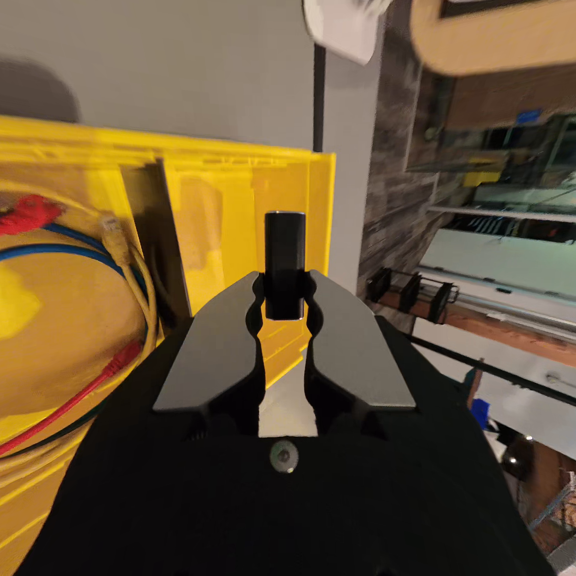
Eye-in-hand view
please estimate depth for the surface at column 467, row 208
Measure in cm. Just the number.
332.4
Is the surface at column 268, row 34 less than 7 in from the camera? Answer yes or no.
no
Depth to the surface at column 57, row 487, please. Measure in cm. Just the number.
16.0
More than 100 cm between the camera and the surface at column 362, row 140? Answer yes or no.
no
